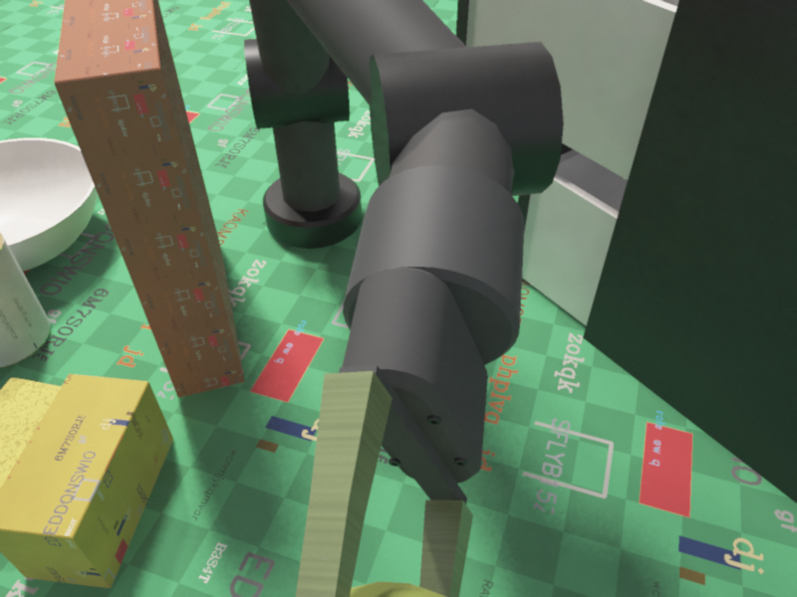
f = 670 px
nearer of the box near [84, 481] and pixel [499, 282] - Pixel [499, 282].
depth at pixel [584, 158] - 23.5 in.
farther object (pixel [682, 446] | pixel [315, 226]) - Pixel [315, 226].
pixel [301, 583] z distance from camera - 6.8 in.
pixel [69, 18] camera depth - 16.5 in.
range to pixel [722, 376] - 19.4 in.
distance from the box near [84, 481] to pixel [301, 583] - 12.0 in.
